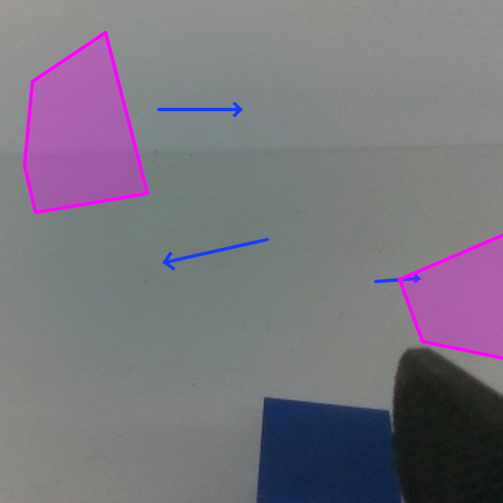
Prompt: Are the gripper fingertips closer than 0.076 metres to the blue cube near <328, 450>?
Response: No

